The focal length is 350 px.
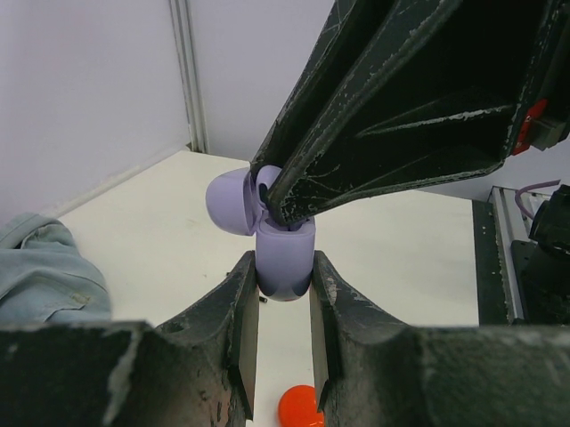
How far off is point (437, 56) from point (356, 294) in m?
0.067

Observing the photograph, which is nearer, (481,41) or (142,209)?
(481,41)

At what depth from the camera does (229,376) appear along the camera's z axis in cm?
6.7

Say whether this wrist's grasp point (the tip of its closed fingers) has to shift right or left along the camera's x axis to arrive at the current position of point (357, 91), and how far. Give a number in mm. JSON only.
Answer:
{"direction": "right", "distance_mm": 20}

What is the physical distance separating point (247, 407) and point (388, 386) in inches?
2.53

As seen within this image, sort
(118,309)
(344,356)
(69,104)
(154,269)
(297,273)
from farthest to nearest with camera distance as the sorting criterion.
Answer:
1. (69,104)
2. (154,269)
3. (118,309)
4. (297,273)
5. (344,356)

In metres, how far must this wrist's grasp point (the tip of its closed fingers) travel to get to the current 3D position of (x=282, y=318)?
0.303

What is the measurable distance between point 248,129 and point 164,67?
0.794 ft

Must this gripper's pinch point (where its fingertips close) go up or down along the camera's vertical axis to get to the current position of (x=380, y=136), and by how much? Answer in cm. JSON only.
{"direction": "up", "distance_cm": 4.2}

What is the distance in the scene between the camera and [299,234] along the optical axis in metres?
0.110

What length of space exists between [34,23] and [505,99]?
0.682 m

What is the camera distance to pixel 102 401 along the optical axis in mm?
30

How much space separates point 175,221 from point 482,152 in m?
0.575

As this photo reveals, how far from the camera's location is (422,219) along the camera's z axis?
62.6 centimetres

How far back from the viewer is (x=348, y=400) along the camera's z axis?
0.204 ft

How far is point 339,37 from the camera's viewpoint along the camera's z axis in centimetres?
10.4

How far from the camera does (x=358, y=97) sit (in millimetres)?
93

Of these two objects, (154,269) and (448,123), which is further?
(154,269)

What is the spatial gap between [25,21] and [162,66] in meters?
0.304

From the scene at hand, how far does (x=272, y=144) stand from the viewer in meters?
0.119

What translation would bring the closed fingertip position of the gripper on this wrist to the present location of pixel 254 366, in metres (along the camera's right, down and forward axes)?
(-0.010, 0.033, -0.032)

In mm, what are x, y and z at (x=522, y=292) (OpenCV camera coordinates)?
(309, 106, 458)

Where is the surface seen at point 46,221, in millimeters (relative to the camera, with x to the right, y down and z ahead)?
(-368, 14, 520)

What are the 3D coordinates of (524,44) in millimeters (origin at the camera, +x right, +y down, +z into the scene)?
(59, -43, 87)

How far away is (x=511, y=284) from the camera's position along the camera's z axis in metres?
0.479

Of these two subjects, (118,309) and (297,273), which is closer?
(297,273)

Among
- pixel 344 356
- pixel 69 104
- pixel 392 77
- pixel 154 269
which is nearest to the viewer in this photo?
pixel 344 356
